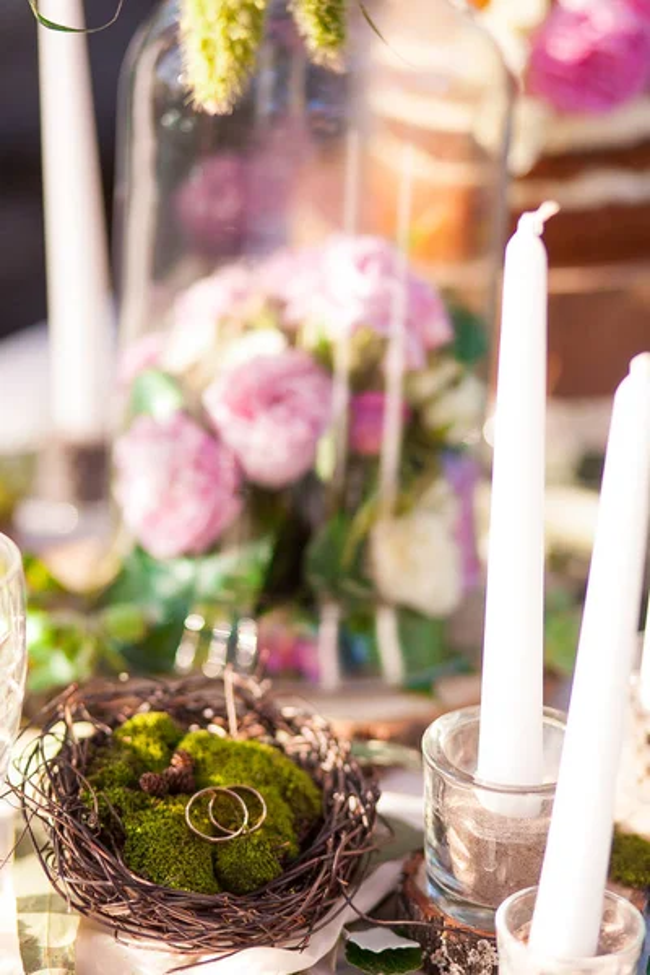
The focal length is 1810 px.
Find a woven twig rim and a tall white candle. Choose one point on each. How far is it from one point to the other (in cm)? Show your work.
Woven twig rim: at (179, 909), depth ≈ 59.6 cm
Tall white candle: at (517, 527), depth ≈ 57.7 cm
Gap in the image plane ≈ 16.6 cm
Depth gap = 59.6 - 57.7 = 1.9 cm
Straight-line distance = √(gap in the image plane² + depth gap²) = √(16.6² + 1.9²) = 16.7 cm
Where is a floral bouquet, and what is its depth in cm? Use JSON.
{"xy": [304, 463], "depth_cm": 88.6}
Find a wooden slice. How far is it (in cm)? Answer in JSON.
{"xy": [457, 936], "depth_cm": 62.2}
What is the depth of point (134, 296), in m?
0.99
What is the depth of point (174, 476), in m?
0.88
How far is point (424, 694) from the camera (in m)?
0.89
